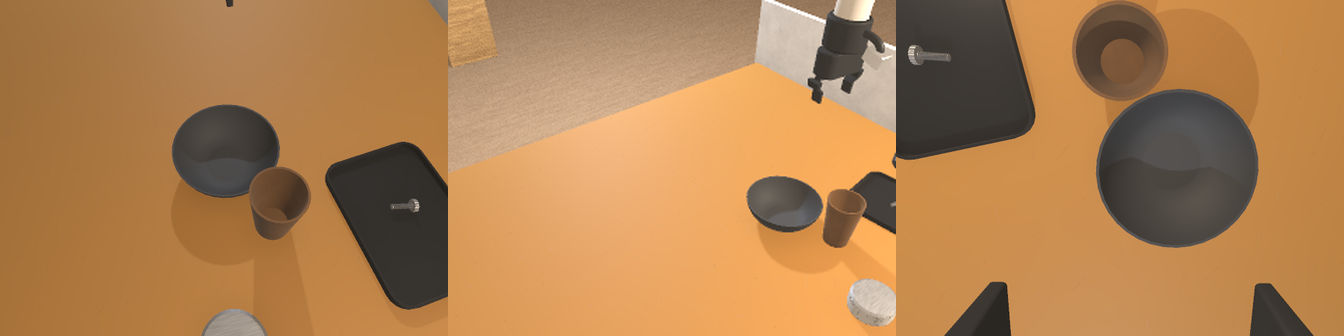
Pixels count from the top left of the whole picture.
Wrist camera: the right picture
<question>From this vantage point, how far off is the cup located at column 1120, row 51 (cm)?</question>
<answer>Around 37.7 cm.</answer>
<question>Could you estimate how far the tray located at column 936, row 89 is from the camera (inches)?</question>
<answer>Around 15.4 in.</answer>
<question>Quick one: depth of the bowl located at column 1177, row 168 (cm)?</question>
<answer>Around 40.5 cm.</answer>
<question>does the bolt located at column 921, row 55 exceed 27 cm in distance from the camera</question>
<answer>Yes.</answer>
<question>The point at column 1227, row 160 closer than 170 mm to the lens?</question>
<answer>No.</answer>
